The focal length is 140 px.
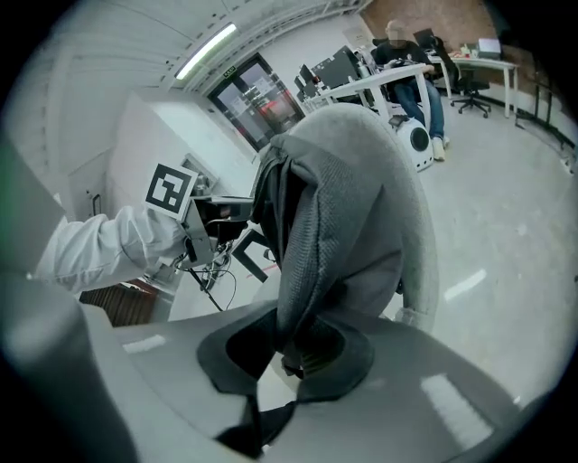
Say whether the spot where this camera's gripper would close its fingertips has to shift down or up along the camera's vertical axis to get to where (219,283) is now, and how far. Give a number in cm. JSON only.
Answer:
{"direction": "down", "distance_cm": 59.0}

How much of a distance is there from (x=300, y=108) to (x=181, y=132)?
317.1 cm

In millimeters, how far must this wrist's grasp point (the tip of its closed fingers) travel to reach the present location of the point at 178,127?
2619

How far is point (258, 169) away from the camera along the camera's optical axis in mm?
3375

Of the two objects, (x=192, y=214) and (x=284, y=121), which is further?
(x=284, y=121)

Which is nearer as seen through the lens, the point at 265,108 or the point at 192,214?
the point at 192,214

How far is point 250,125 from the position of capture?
3.279m

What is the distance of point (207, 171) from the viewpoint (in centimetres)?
176.7

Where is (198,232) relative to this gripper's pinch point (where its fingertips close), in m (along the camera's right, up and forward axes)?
(-0.128, 0.050, 0.074)

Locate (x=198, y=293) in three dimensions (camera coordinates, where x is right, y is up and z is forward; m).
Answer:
(-1.307, -0.895, 1.639)

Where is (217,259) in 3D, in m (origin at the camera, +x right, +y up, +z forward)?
(-0.941, -0.377, 1.634)

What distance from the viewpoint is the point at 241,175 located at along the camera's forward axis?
2464 mm

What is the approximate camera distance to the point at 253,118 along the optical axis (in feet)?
10.302

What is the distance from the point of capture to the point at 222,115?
2.958 m

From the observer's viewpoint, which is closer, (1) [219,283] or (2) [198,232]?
(2) [198,232]

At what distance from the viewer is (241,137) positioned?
342.4cm

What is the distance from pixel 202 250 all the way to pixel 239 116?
178.73 inches

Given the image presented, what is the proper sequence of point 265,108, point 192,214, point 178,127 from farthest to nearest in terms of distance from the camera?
point 265,108, point 178,127, point 192,214

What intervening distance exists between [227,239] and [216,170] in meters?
2.132

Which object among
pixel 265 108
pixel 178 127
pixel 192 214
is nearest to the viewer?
pixel 192 214

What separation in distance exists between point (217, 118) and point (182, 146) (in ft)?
6.262

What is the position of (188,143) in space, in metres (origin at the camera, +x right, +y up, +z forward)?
(-1.463, 1.272, 1.498)

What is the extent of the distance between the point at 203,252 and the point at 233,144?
346.7 centimetres

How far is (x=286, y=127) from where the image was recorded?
338.1 cm

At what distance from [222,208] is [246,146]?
4.101m

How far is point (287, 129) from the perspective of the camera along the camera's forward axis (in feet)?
11.259
